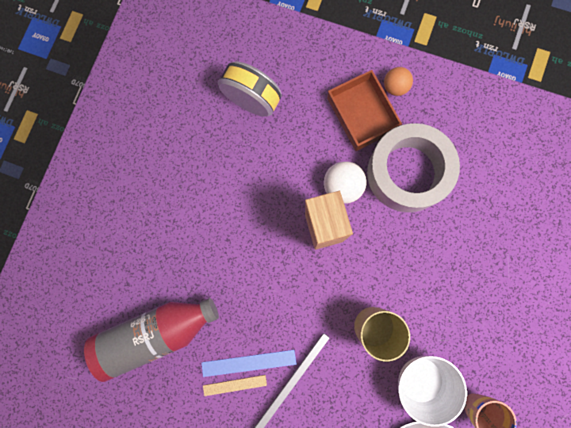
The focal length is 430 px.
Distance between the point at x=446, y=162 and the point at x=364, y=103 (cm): 15
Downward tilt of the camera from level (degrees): 82
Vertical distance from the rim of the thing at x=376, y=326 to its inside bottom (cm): 8
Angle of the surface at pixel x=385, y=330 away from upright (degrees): 90
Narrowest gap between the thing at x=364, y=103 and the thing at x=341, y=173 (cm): 3
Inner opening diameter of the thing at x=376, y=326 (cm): 5
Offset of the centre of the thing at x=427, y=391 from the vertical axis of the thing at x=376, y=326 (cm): 9
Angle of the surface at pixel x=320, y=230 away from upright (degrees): 90
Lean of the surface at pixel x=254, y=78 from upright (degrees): 74
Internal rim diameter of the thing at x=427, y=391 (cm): 8
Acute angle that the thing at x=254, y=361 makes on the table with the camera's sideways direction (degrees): 8
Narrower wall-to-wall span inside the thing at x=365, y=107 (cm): 6
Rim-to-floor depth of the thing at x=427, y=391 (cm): 5
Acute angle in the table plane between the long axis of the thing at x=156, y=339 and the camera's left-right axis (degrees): 23
